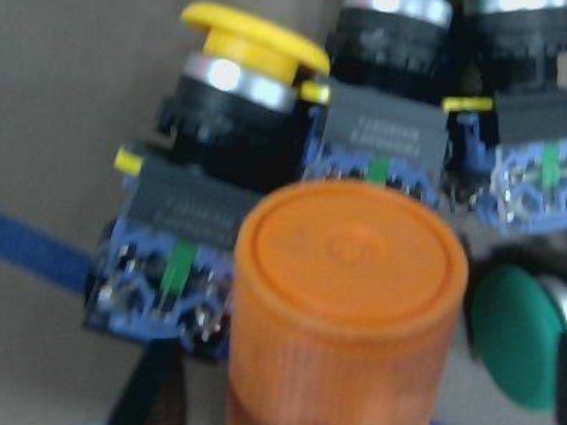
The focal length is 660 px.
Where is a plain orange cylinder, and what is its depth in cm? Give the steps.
Position in the image: (353, 273)
Edge pixels: (233, 316), (456, 327)
Apparent span = √((456 − 233)² + (327 − 316)²) = 223 px
Actual span ≈ 4.3 cm
Depth = focal length × actual span ÷ apparent span = 660 × 4.3 ÷ 223 = 12.7 cm
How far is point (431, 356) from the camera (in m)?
0.12
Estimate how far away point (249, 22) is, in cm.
15.3
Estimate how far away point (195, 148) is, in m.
0.15
